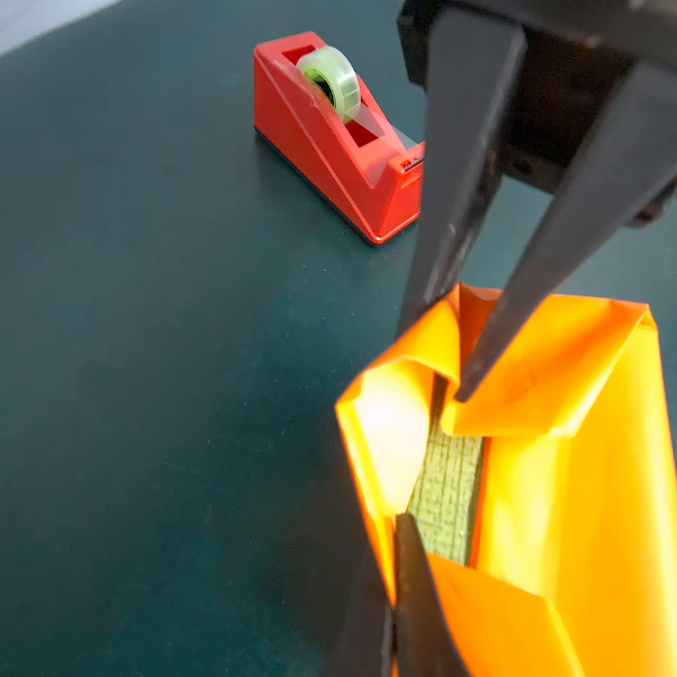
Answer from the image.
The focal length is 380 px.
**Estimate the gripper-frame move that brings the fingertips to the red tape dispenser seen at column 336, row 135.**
left: 1.5 in, up: 3.3 in, forward: 9.2 in

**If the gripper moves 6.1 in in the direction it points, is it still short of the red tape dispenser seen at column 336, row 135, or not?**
yes

